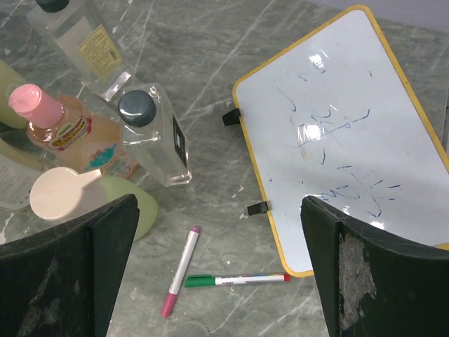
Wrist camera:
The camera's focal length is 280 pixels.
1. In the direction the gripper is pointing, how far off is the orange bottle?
0.131 m
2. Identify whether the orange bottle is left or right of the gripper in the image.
left
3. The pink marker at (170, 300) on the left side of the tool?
yes
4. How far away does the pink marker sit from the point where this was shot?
0.365 m
